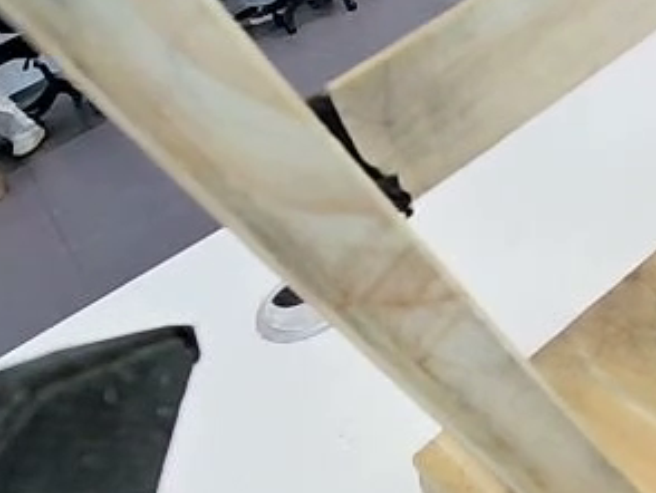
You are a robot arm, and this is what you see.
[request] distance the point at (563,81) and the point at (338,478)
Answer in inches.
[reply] Approximately 6.7 in.
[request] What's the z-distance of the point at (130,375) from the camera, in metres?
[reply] Approximately 0.083 m.
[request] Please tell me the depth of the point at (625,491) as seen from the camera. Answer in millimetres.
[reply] Approximately 146 mm.
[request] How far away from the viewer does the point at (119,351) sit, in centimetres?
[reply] Approximately 8.3 cm.
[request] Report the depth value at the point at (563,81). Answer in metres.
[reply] Approximately 0.133 m.
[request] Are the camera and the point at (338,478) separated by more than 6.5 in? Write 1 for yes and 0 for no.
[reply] 1
